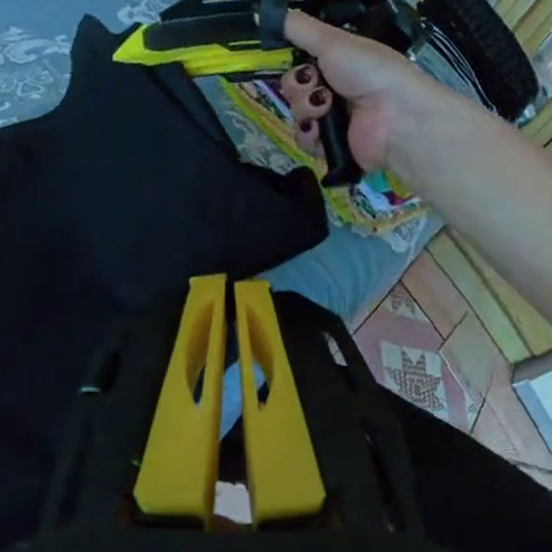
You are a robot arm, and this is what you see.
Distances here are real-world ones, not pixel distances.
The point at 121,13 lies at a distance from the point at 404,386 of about 180 cm.
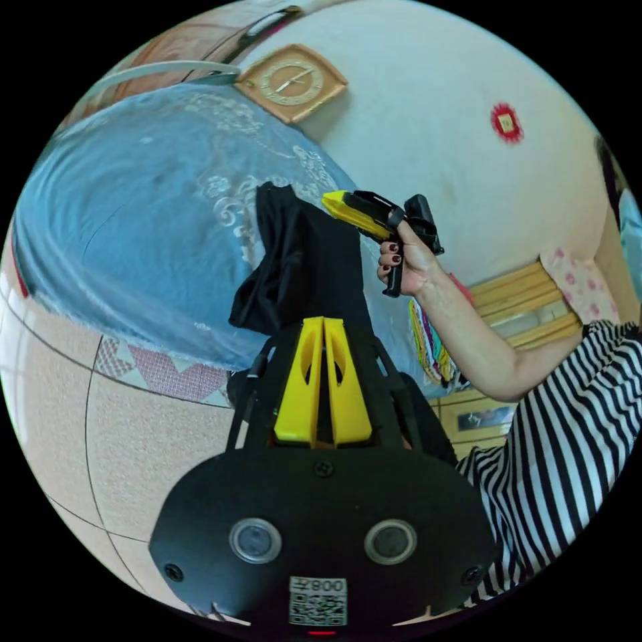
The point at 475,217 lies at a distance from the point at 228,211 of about 215 cm.
